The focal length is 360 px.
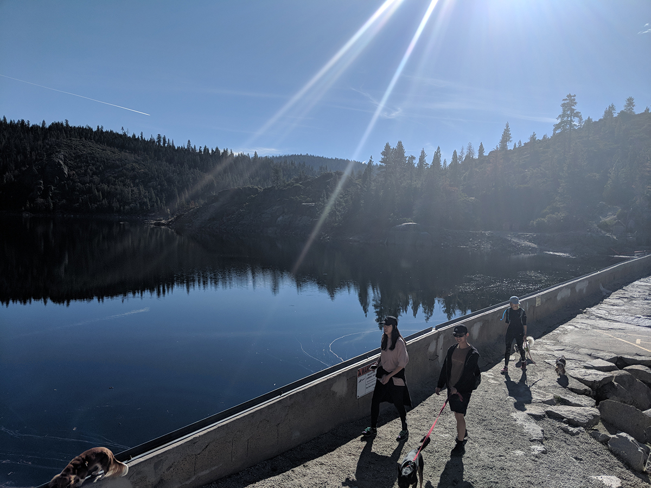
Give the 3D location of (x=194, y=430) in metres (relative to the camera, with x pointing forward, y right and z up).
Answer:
(4.89, -1.76, -2.51)

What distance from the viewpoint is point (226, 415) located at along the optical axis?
530 cm

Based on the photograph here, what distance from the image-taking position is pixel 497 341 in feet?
36.8

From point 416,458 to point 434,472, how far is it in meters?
1.06

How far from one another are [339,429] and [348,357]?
9.49 m

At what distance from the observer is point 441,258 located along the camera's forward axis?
182 ft

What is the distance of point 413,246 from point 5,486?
71.7 metres

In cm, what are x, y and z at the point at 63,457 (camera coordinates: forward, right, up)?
(879, -633, -515)

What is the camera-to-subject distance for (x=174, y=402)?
38.6ft

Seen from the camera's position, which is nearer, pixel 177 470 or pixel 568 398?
pixel 177 470

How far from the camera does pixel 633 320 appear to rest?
45.9 ft

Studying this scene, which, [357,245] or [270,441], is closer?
[270,441]

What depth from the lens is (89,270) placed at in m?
37.5

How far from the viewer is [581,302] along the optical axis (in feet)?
55.3

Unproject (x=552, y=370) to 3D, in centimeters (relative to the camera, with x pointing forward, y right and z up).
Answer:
(915, 570, -317)

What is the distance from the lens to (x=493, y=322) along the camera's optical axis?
1123 centimetres

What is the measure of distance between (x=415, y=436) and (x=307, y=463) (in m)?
1.94

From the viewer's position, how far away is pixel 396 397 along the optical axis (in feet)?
19.3

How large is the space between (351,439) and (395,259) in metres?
48.0

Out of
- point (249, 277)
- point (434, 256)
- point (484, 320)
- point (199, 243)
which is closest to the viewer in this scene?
point (484, 320)

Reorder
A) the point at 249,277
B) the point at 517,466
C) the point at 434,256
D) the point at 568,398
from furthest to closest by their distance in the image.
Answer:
the point at 434,256 > the point at 249,277 > the point at 568,398 > the point at 517,466

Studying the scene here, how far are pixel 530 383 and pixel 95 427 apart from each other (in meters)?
11.4

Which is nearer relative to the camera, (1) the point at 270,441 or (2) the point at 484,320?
(1) the point at 270,441
